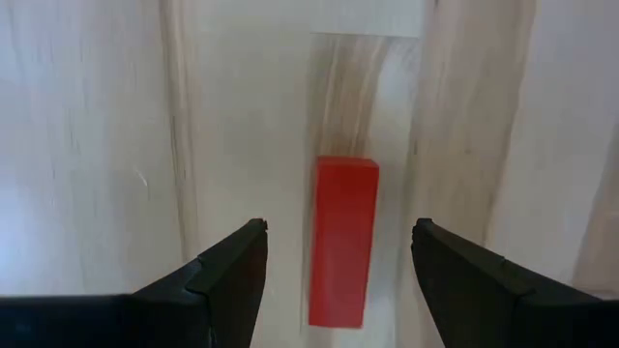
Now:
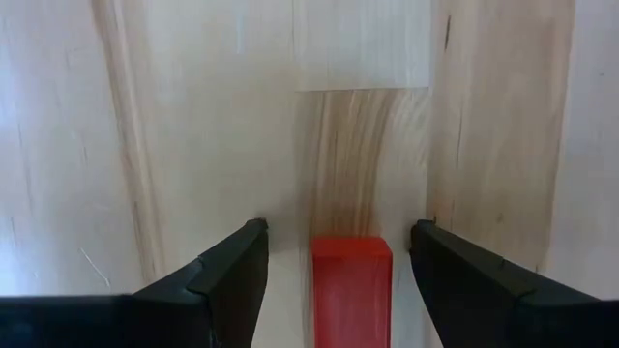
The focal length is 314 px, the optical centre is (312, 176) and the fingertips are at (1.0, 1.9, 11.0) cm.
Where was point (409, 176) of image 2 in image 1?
[398, 110]
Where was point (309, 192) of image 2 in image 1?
[317, 119]
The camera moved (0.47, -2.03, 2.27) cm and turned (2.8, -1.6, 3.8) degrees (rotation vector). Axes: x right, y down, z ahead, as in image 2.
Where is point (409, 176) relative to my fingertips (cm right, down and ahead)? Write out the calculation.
Same point in image 1: (398, 110)
Lens distortion: small
With the camera's turn undone = (398, 110) rotated by (-2.8, 1.6, -3.8) degrees = (403, 120)
Shift in y = 120 - 176 = -56 px
Pixels from centre = 120 - 176 = -56 px
Depth = (focal length · move down - pixels from centre · move ahead) / shift = (314 · (-2.03) - (-56) · 2.27) / (-56) = (-637.42 - (-127.12)) / (-56) = -510.3 / (-56) = 9.1 cm
Right of the camera = (x - centre x) · depth / focal length = (409 - 312) · 9.1 / 314 = 2.8 cm
Down from the camera = (y - centre y) · depth / focal length = (176 - 176) · 9.1 / 314 = 0.0 cm
Offset = (right, down, depth) - fingertips = (2.8, 0.0, 9.1) - (1.0, 1.9, 11.0) = (1.8, -1.9, -1.9) cm
Would closing now pinch that exact spot? no
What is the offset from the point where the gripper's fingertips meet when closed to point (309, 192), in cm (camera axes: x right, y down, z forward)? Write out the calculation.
Same point in image 1: (317, 119)
Lens distortion: small
With the camera's turn undone = (317, 119) rotated by (-2.8, 1.6, -3.8) degrees = (322, 134)
Shift in y = 134 - 192 = -58 px
Pixels from centre = 134 - 176 = -42 px
Depth = (focal length · move down - pixels from centre · move ahead) / shift = (314 · (-2.03) - (-42) · 2.27) / (-58) = (-637.42 - (-95.34)) / (-58) = -542.08 / (-58) = 9.3 cm
Right of the camera = (x - centre x) · depth / focal length = (309 - 312) · 9.3 / 314 = -0.1 cm
Down from the camera = (y - centre y) · depth / focal length = (192 - 176) · 9.3 / 314 = 0.5 cm
Offset = (right, down, depth) - fingertips = (-0.1, 0.5, 9.3) - (1.0, 1.9, 11.0) = (-1.1, -1.4, -1.7) cm
Would closing now pinch that exact spot? no
